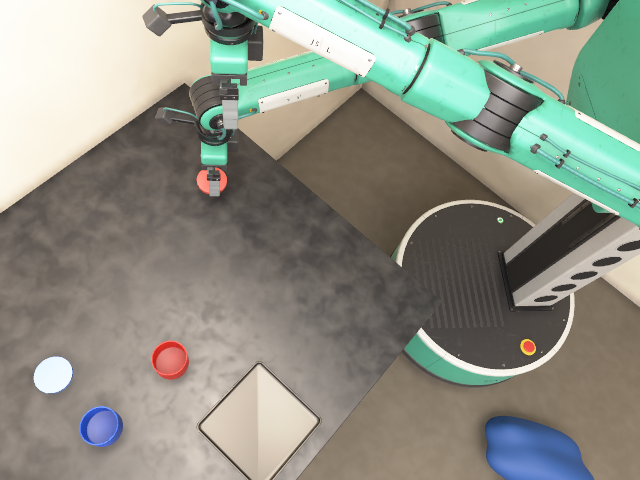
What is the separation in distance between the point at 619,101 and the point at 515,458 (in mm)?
1128

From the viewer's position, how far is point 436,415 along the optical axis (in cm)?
176.3

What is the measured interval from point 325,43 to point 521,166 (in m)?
1.509

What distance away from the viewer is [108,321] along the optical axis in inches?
39.32

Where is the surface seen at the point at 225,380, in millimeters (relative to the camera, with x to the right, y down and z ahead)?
(-171, 254, 986)

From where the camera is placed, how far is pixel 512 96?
0.662 metres

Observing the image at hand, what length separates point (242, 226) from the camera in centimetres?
111.5

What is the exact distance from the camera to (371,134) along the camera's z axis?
7.161 feet

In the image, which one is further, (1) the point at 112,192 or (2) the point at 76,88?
(1) the point at 112,192

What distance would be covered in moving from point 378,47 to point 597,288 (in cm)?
175.6

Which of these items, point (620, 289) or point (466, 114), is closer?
point (466, 114)

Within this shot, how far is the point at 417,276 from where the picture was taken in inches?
65.19

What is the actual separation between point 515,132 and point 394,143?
1.517 metres

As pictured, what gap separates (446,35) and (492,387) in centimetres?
126.8

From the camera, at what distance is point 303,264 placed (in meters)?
1.100

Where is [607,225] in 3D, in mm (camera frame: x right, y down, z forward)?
(648, -33, 1230)

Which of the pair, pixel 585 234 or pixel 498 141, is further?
pixel 585 234

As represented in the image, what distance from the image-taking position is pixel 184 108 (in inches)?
47.71

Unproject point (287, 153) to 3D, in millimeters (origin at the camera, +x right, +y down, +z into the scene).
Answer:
(-124, -331, 2089)

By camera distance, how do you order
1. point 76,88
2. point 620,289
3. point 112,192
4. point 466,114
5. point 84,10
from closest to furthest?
point 466,114 < point 84,10 < point 76,88 < point 112,192 < point 620,289

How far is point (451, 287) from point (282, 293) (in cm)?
75.7

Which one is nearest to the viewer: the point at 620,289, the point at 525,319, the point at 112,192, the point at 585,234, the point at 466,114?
the point at 466,114

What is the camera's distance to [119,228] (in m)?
1.075
